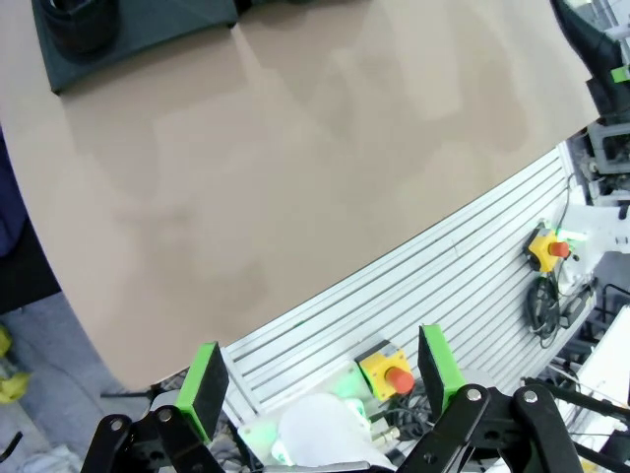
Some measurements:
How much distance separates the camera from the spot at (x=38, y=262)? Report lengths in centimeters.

69.7

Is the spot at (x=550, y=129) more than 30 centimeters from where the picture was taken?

yes

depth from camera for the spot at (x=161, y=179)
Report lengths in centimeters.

37.0

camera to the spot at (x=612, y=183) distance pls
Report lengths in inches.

84.6

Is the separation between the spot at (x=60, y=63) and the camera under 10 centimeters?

no

